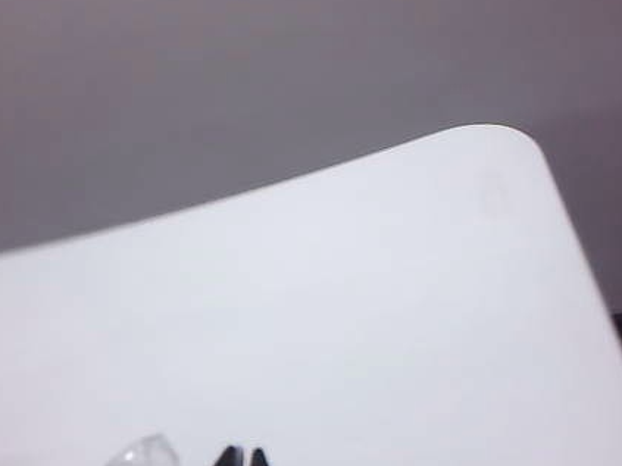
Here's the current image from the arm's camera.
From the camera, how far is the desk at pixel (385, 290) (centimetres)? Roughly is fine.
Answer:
approx. 39 centimetres
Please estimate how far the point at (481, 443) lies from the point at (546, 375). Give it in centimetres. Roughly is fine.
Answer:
approx. 5 centimetres
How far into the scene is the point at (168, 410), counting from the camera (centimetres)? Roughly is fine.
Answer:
approx. 38 centimetres
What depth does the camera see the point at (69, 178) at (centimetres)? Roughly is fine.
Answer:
approx. 92 centimetres
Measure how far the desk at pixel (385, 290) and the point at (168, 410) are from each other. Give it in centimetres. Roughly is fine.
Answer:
approx. 14 centimetres
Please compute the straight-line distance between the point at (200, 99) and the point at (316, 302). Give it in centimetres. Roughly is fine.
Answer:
approx. 49 centimetres
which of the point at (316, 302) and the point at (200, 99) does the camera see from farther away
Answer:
the point at (200, 99)
